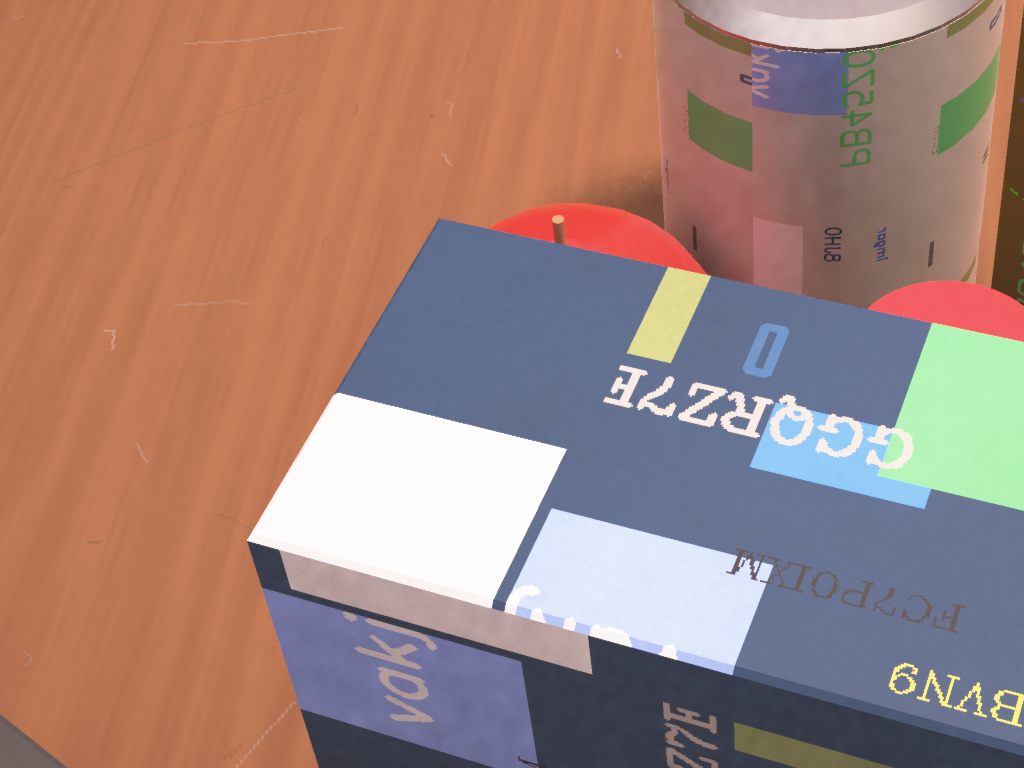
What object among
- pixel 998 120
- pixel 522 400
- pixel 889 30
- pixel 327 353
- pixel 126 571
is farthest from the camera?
pixel 998 120

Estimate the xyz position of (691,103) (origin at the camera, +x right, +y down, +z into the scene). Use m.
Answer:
(0.038, -0.059, 0.422)

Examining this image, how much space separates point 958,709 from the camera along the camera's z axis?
0.220 meters

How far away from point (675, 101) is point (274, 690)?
0.502 ft

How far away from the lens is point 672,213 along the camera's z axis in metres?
0.459

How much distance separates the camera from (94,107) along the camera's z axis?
1.870ft

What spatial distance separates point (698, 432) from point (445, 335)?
0.124 feet

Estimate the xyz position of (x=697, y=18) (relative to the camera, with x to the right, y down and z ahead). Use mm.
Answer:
(37, -73, 402)

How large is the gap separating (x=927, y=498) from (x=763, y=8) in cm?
17.9

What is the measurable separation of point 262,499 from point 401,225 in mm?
94

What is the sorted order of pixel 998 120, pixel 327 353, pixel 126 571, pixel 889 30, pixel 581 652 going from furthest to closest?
pixel 998 120, pixel 327 353, pixel 126 571, pixel 889 30, pixel 581 652

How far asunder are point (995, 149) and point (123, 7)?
0.260 m

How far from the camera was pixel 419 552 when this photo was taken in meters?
0.241

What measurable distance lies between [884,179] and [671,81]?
5.0 cm

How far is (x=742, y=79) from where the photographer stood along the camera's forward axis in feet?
1.327

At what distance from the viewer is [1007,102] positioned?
21.04 inches

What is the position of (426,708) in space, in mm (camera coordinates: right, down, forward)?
(-11, 42, 260)

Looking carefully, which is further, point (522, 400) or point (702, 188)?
point (702, 188)

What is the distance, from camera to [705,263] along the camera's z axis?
45.3 cm

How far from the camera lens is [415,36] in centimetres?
57.8

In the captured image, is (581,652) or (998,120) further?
(998,120)

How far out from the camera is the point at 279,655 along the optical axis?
0.437 meters

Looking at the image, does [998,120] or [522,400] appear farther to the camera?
[998,120]
